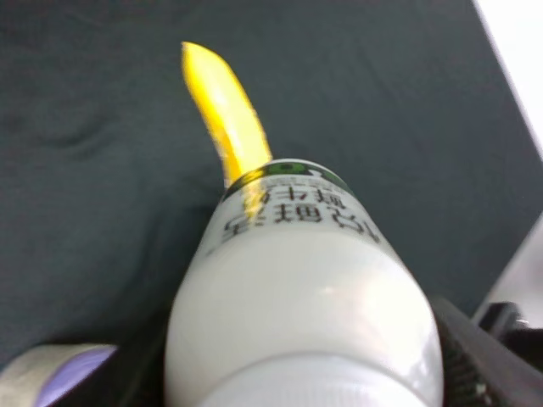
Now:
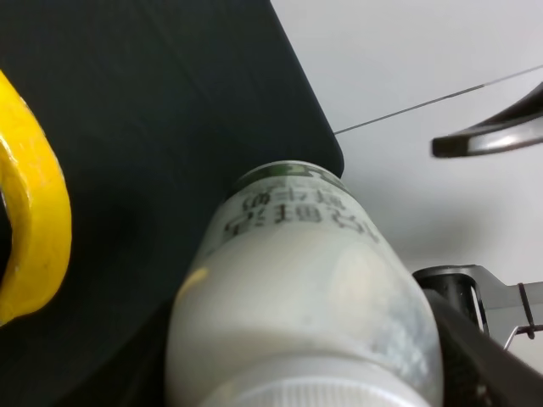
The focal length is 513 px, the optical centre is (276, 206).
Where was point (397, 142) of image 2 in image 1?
out of view
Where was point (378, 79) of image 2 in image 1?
out of view
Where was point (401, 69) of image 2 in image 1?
out of view
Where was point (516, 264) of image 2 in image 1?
out of view
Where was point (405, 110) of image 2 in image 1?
out of view
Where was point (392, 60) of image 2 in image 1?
out of view
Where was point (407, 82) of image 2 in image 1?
out of view
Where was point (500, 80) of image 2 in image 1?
out of view
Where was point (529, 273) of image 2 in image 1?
out of view
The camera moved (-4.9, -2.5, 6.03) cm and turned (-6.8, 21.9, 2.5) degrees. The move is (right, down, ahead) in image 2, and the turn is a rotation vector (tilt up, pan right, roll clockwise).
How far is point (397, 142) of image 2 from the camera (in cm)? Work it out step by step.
Match in image 1: out of view, so can't triangulate
Depth by eye ~ 62.3 cm
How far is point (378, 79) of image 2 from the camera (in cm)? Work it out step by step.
Match in image 1: out of view, so can't triangulate
Depth by eye ~ 57.5 cm
